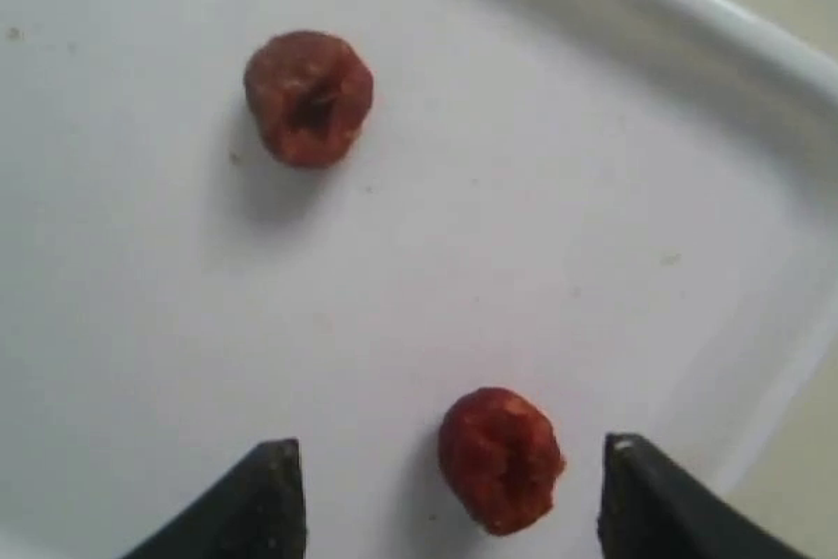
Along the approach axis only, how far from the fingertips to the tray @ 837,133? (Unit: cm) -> Still 4.7 centimeters.
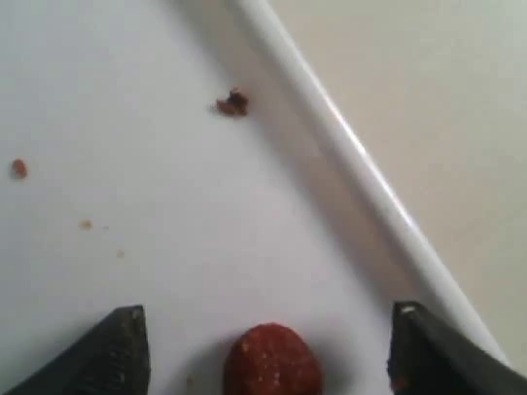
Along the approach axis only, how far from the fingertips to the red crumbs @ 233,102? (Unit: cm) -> Still 3.1 centimeters.
